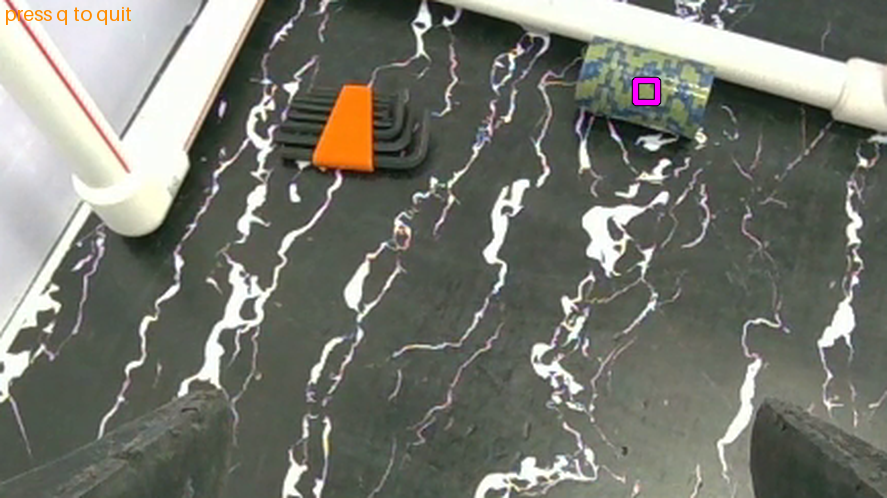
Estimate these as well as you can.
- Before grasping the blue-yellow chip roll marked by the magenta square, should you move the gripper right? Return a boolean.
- True
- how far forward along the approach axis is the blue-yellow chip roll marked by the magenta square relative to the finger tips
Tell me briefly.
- 29.5 centimeters in the pointing direction.
